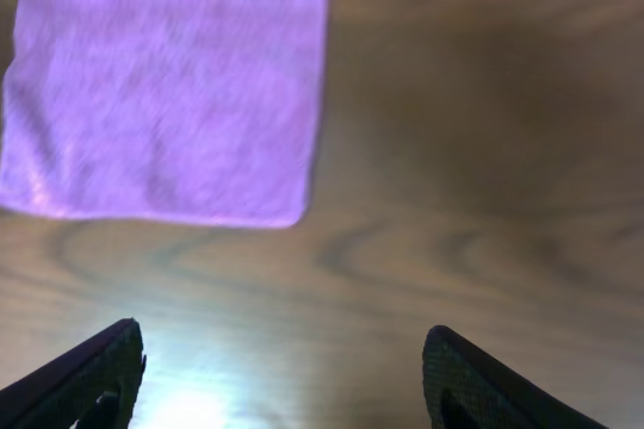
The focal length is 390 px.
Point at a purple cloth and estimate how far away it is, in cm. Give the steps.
Pixel: (163, 88)
Edge pixels: (4, 100), (319, 115)
Size in the image = √((319 − 4)² + (115 − 100)²) = 315 px
Real size ≈ 28.5 cm
Depth = focal length × real size / size in the image = 390 × 28.5 / 315 = 35.3 cm
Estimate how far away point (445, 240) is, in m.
0.305
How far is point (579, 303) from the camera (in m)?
0.291
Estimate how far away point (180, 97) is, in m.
0.333
